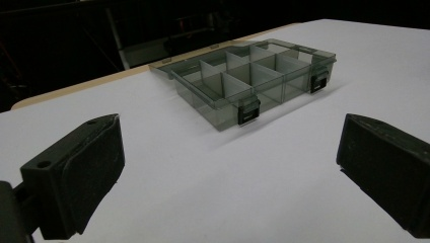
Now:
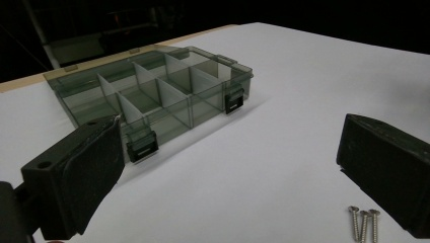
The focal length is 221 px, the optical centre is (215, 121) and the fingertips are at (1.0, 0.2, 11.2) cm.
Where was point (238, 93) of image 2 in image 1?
[323, 75]
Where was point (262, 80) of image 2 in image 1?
[340, 67]
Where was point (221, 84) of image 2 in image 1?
[309, 66]
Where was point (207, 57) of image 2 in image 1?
[287, 47]
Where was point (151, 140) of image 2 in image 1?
[256, 107]
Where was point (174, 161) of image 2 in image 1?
[272, 126]
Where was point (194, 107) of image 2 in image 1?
[286, 84]
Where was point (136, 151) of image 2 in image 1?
[245, 114]
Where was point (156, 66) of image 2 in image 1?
[242, 55]
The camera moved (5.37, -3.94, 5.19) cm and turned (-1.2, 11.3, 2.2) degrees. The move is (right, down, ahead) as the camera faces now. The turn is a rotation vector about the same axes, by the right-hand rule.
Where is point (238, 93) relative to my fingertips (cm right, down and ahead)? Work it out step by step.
Same point in image 1: (323, 75)
Lens distortion: small
Corrected for the turn = (323, 75) rotated by (1.2, -11.3, -2.2) degrees = (272, 71)
Parallax in x = 272 - 238 = 34 px
Pixels from centre = 272 - 215 = 57 px
Depth = (focal length * move right - pixels from centre * move ahead) / parallax = (221 * 5.37 - 57 * 5.19) / 34 = (1186.77 - 295.83) / 34 = 890.94 / 34 = 26.2 cm
Right of the camera = (x - centre x) * depth / focal length = (238 - 215) * 26.2 / 221 = 2.7 cm
Down from the camera = (y - centre y) * depth / focal length = (93 - 121) * 26.2 / 221 = -3.3 cm
Offset = (right, down, depth) - fingertips = (2.7, -3.3, 26.2) - (1.0, 0.2, 11.2) = (1.7, -3.5, 15.0) cm
If I closed now, would that point be between the fingertips? no
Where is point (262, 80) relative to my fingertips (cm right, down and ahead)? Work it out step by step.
Same point in image 1: (340, 67)
Lens distortion: small, but the point shifts too little to triangulate reliably
Depth by eye: about 34.1 cm
Right of the camera = (x - centre x) * depth / focal length = (262 - 215) * 34.1 / 221 = 7.3 cm
Down from the camera = (y - centre y) * depth / focal length = (80 - 121) * 34.1 / 221 = -6.3 cm
Offset = (right, down, depth) - fingertips = (7.3, -6.3, 34.1) - (1.0, 0.2, 11.2) = (6.3, -6.5, 22.9) cm
If I closed now, would that point be between the fingertips? no
